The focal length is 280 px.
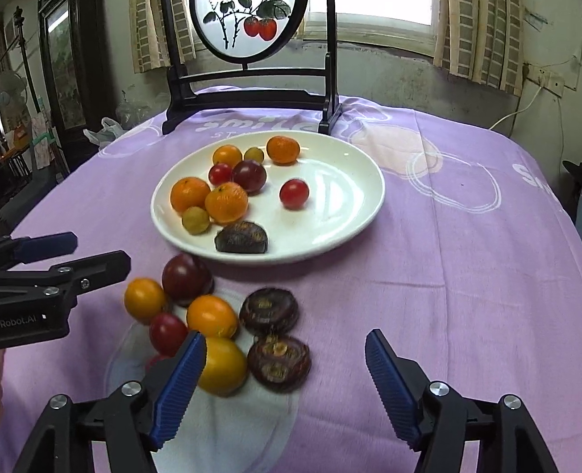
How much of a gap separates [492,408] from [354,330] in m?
0.14

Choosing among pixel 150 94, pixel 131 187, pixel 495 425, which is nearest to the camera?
pixel 495 425

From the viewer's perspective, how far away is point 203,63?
1.05 m

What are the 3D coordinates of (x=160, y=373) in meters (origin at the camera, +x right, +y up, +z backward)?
(-0.045, -0.046, -0.078)

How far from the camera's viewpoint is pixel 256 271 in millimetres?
237

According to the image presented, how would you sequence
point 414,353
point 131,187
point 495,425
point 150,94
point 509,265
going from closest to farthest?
1. point 495,425
2. point 414,353
3. point 509,265
4. point 131,187
5. point 150,94

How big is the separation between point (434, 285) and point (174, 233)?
24.5 centimetres

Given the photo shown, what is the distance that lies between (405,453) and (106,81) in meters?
1.87

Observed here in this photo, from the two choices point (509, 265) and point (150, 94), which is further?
point (150, 94)

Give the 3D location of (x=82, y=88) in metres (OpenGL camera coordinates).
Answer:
(-1.124, 0.855, -1.017)

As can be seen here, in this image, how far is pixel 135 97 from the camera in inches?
49.68

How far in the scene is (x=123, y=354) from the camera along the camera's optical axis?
0.18m

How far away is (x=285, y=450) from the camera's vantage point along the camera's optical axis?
131 mm

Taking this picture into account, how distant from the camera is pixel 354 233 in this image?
218 millimetres

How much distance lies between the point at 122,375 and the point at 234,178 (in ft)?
0.75

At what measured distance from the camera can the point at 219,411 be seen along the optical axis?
0.15 metres

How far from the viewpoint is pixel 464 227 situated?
26.6 cm

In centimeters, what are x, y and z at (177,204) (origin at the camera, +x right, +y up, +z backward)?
(-11.7, 3.5, -26.9)

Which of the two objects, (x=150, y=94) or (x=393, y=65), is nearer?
(x=393, y=65)

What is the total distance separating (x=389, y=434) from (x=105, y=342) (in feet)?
0.77

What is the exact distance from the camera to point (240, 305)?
0.21 meters

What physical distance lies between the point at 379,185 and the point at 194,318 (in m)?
0.22
